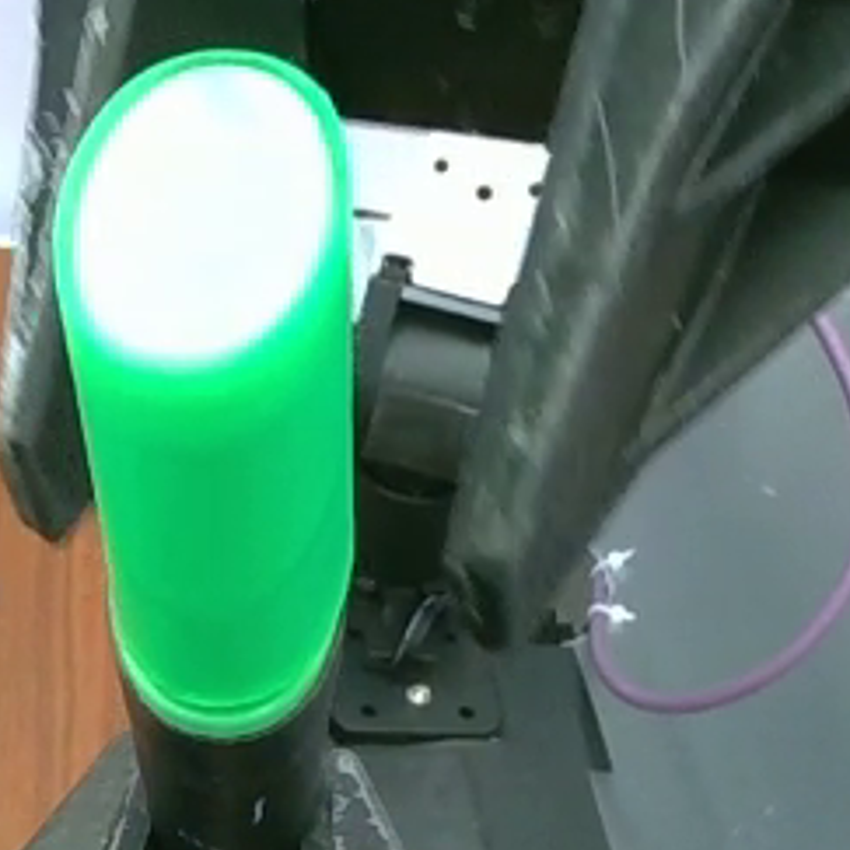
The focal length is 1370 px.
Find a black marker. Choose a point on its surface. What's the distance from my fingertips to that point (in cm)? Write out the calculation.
Where the fingertips would meet: at (237, 772), depth ≈ 14.8 cm
Black marker: at (204, 501), depth ≈ 7.6 cm
Forward = object depth - fingertip depth = 7.6 - 14.8 = -7.2 cm
Right of the fingertips ≈ 0.2 cm
Down from the fingertips ≈ -2.7 cm
Distance = sqrt(forward^2 + right^2 + down^2) = sqrt((-7.2)^2 + 0.2^2 + (-2.7)^2) = 7.7 cm
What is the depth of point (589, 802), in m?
0.527
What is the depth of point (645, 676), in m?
0.582
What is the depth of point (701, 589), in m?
0.628
